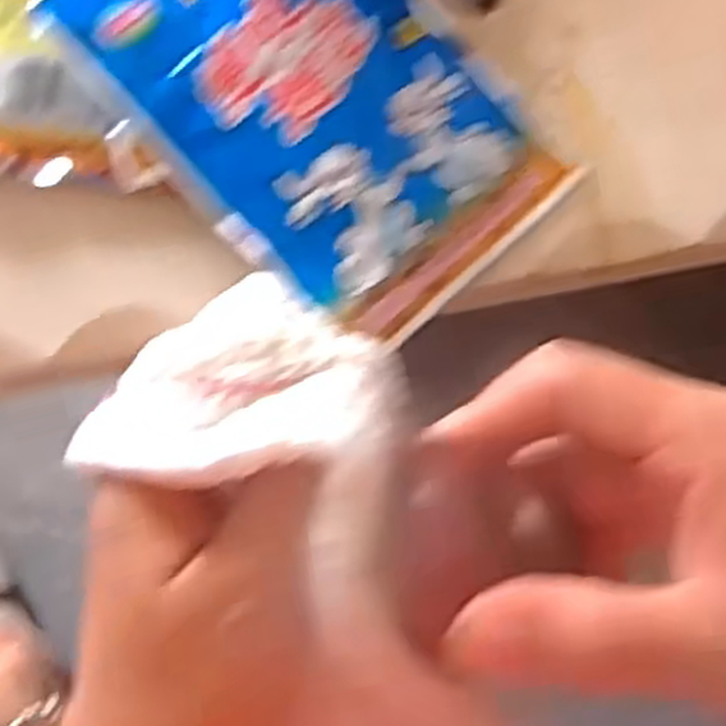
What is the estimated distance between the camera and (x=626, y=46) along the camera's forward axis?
0.324 m

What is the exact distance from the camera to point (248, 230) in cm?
28.7

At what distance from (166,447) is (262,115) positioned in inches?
4.51

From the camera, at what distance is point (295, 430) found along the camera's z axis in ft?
0.655

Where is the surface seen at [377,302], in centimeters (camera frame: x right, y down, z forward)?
(0.4, -1.7, 28.7)

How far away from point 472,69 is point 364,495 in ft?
0.529

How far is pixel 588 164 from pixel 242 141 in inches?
4.23

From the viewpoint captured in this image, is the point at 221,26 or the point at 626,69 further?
the point at 626,69

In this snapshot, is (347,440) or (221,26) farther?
(221,26)

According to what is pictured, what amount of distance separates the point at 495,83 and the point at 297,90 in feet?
0.210

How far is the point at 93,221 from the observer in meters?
0.306

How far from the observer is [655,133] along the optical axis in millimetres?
316

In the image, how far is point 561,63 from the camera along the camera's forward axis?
0.321 metres

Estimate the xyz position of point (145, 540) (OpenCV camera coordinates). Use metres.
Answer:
(-0.048, 0.039, 0.218)

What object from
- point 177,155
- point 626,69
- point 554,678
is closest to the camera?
point 554,678

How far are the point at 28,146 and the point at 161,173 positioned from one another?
48 mm

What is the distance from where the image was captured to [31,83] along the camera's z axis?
0.990 feet

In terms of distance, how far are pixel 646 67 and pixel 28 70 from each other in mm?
193

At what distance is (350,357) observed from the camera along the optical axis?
211 mm

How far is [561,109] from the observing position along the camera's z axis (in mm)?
317

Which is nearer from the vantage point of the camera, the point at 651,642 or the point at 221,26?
the point at 651,642

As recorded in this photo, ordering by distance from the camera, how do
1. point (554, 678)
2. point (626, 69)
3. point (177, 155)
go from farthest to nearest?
point (626, 69)
point (177, 155)
point (554, 678)

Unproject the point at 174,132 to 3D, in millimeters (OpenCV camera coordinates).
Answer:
(-54, -66, 282)
